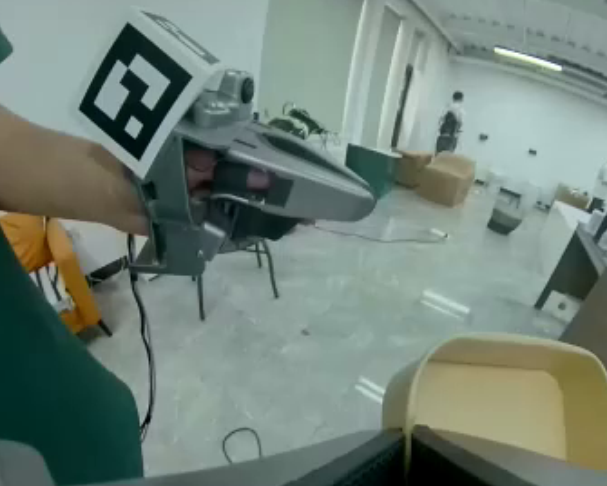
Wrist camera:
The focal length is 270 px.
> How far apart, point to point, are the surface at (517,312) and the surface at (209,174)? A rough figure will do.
About 2.1 m apart.
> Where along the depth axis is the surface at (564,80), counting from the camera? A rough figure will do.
Roughly 3.2 m from the viewpoint.
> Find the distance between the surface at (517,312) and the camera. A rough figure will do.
1.5 m, roughly.
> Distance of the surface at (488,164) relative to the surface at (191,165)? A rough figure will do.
Around 6.1 m, point to point.
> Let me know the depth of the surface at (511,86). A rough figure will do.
Somewhere near 4.0 m.
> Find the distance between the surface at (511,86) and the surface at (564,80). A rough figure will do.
1.0 m or so.
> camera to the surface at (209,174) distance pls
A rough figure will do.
0.2 m, roughly.
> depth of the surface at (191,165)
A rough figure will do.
The camera is 0.2 m from the surface at (191,165).
